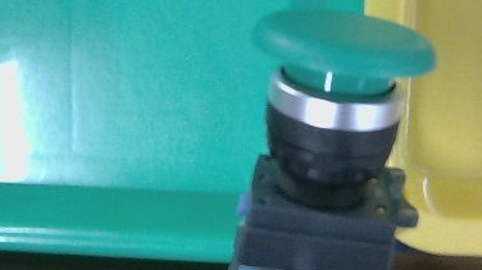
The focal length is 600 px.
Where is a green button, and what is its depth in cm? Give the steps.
Location: (353, 54)
Endpoints: (256, 44), (434, 62)
Apparent size = √((434 - 256)² + (62 - 44)²) = 179 px
Physical size ≈ 3.9 cm
Depth = focal length × physical size / apparent size = 600 × 3.9 / 179 = 13.1 cm
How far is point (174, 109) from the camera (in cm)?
25.2
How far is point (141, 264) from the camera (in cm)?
26.2
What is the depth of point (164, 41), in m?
0.248
